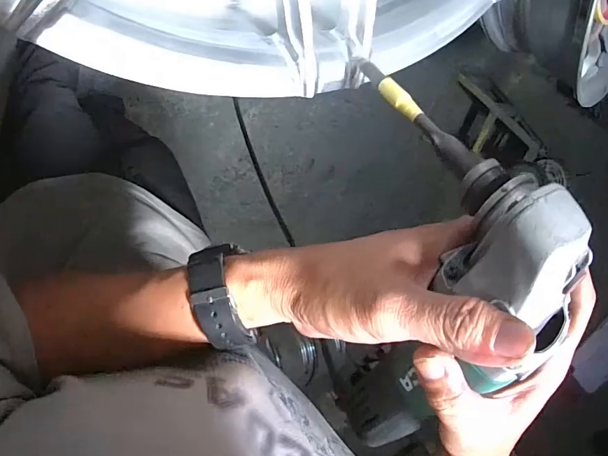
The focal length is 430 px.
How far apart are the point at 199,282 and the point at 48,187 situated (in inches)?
11.94

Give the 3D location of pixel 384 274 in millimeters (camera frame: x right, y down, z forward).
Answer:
(39, 23, 203)

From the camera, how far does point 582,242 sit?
0.169 metres

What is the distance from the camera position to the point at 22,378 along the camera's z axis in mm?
211

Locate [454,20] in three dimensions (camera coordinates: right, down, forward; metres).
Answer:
(0.134, -0.166, 0.315)

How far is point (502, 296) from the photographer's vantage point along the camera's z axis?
0.178 metres

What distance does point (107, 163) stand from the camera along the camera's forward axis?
1.683 feet

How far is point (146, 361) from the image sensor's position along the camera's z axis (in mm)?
239

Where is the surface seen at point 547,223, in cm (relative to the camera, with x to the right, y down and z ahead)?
(10.6, 0.2, 16.4)

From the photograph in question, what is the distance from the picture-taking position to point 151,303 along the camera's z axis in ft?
0.754

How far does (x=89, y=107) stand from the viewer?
0.559 meters

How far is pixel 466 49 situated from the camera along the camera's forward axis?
1.797m

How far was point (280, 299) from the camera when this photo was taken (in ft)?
0.746
